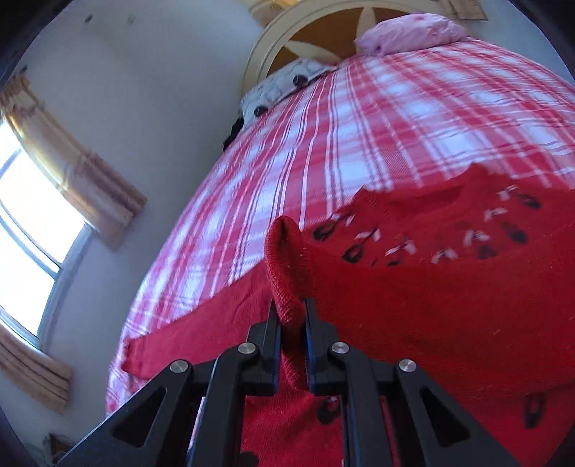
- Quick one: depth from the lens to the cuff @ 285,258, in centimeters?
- About 13.9 centimeters from the camera.
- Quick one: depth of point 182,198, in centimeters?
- About 150.6 centimeters from the camera.
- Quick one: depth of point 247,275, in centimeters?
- About 29.9 centimeters from the camera.
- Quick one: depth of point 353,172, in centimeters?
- About 29.9 centimeters from the camera.
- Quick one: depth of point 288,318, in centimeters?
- About 10.4 centimeters from the camera.
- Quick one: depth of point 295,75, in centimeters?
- About 91.2 centimeters from the camera.
